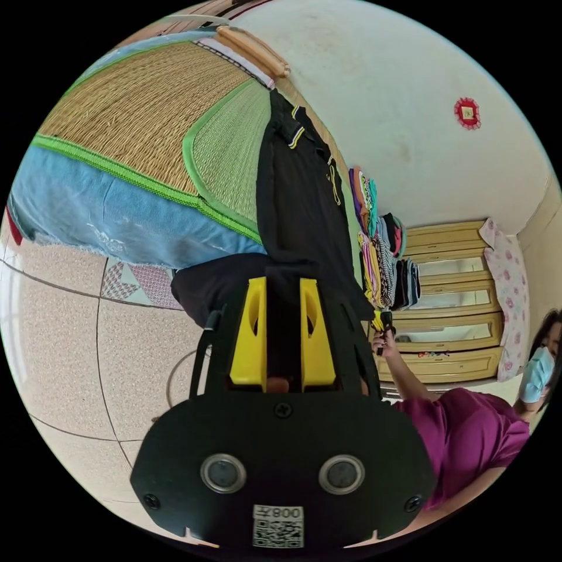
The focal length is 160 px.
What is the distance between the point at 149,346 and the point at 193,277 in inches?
22.59

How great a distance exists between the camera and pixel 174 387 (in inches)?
25.75

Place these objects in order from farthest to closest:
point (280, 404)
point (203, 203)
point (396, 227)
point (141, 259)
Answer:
1. point (396, 227)
2. point (141, 259)
3. point (203, 203)
4. point (280, 404)

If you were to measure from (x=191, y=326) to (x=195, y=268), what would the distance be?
535 millimetres

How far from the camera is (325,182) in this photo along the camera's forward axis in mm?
653

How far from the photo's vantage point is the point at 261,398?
0.165 feet

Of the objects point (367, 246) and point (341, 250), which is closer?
point (341, 250)

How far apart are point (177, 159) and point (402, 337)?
2.508 m

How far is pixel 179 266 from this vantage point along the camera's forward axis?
441mm

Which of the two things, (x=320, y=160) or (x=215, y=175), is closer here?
(x=215, y=175)

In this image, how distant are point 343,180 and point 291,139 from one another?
752 millimetres

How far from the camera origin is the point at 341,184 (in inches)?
33.70

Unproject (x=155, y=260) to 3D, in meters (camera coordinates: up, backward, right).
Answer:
(0.066, -0.357, -0.344)

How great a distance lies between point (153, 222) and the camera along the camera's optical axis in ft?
0.593

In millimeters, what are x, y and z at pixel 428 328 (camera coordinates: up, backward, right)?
(-558, -1565, 1862)

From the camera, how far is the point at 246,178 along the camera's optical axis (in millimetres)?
277

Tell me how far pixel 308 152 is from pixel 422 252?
2130mm

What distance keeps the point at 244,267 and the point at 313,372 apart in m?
0.244

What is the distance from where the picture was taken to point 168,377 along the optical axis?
639 millimetres

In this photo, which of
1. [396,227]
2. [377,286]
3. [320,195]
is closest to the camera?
[320,195]

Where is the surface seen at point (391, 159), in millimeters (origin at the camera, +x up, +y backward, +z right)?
(1127, -1015, 978)

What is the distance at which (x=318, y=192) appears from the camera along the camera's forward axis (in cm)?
56.1

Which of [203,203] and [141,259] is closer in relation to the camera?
[203,203]
